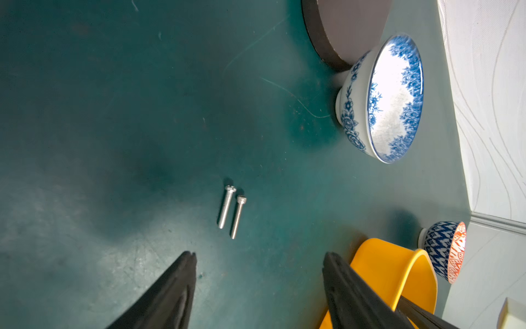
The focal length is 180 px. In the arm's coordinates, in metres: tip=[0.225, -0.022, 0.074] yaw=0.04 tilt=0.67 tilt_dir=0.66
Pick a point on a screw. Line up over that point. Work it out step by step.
Screw: at (229, 189)
Where the gripper would land: (219, 220)
Offset right in the image ≈ 0.008 m
Offset up in the image ≈ 0.023 m
Image right, in the arm's axes = (cos(yaw), sin(yaw)) = (cos(0.04), sin(0.04)) = (0.999, 0.040)
Image up, in the arm's axes = (-sin(yaw), cos(yaw)) = (-0.040, 0.999)
Move = offset right × image right + offset up × image up = 0.008 × (0.999, 0.040) + 0.023 × (-0.040, 0.999) = (0.007, 0.023) m
New position = tip + move = (0.225, -0.022) + (0.007, 0.023) = (0.232, 0.001) m
Distance to move = √(0.007² + 0.023²) = 0.024 m
Lined up to begin with (within 0.02 m)? 0.024 ≥ 0.02, so no
